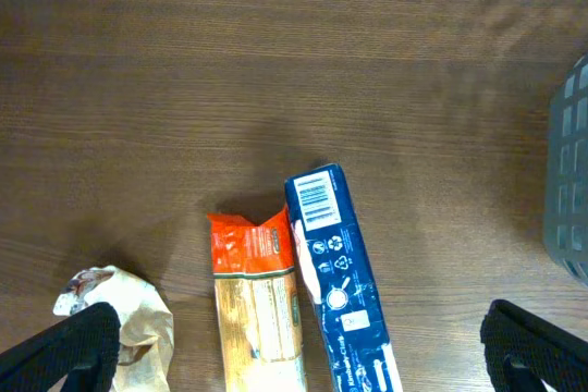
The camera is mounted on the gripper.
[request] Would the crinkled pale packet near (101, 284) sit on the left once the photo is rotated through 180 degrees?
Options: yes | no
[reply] no
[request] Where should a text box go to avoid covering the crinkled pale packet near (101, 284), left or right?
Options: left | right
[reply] right
